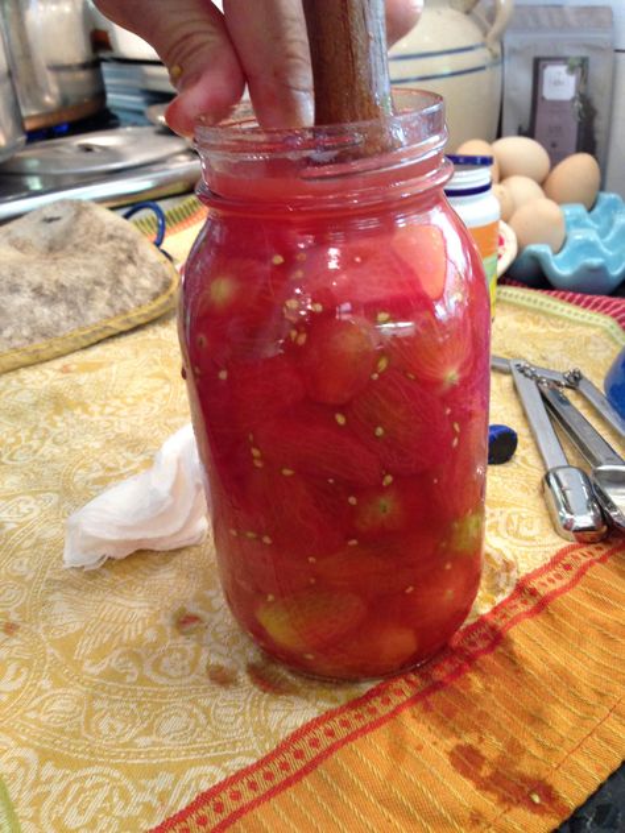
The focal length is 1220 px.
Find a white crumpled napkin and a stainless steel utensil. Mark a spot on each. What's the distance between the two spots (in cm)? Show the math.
White crumpled napkin: pixel (143, 509), depth ≈ 51.0 cm
Stainless steel utensil: pixel (559, 472), depth ≈ 52.1 cm
Offset across the image ≈ 17.7 cm
Depth offset = 52.1 − 51.0 = 1.1 cm
Total distance = √(offset across the image² + depth offset²) = √(17.7² + 1.1²) = 17.7 cm
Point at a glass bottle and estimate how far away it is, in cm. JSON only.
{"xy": [338, 388], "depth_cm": 39.2}
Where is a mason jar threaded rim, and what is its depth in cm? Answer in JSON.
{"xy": [327, 157], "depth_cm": 38.6}
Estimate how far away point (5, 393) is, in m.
0.661
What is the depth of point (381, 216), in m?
0.397
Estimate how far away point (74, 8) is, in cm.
106.8
